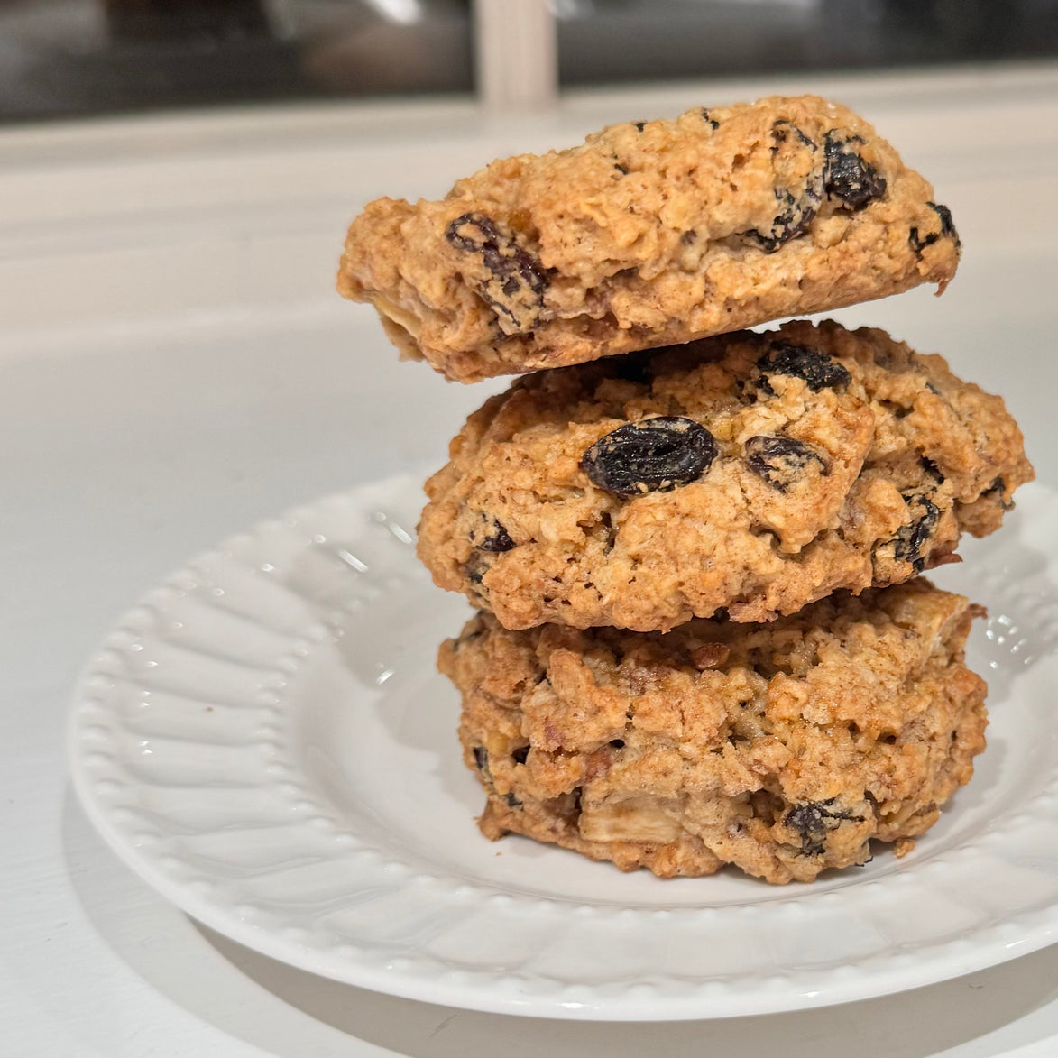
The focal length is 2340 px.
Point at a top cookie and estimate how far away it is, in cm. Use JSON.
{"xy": [647, 241], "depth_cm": 28.5}
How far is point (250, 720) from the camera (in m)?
0.34
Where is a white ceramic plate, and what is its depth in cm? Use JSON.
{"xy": [409, 887], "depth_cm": 30.1}
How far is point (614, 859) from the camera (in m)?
0.32
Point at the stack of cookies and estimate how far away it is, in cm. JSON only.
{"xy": [699, 487], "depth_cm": 29.8}
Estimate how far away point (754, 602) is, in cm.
29.9
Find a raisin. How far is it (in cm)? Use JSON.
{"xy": [650, 456], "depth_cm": 30.1}
